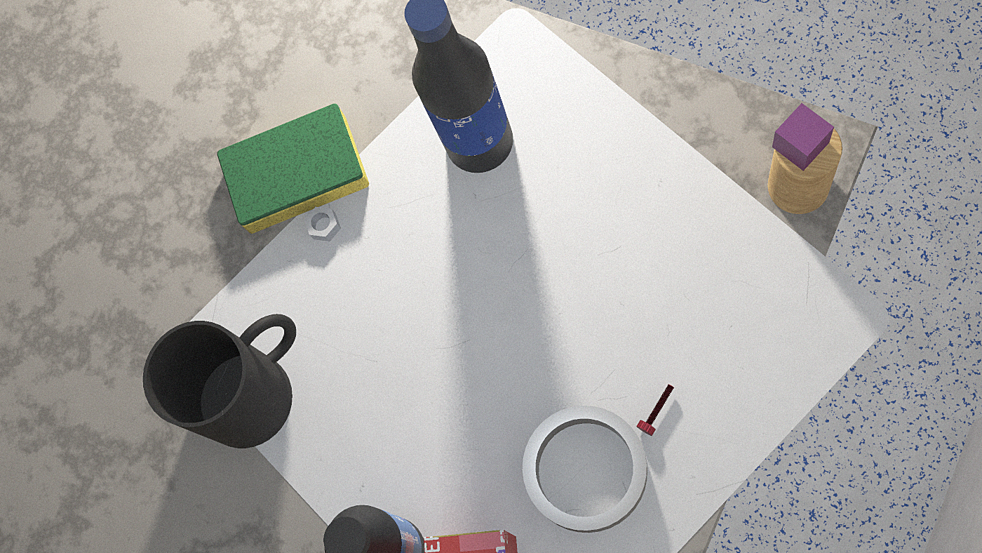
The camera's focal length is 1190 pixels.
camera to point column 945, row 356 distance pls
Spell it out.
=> one thousand eight hundred ten millimetres
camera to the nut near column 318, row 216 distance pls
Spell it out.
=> one thousand thirty-eight millimetres
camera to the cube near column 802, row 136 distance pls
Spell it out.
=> eight hundred eighty millimetres
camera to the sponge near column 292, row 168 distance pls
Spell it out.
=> one thousand thirty millimetres
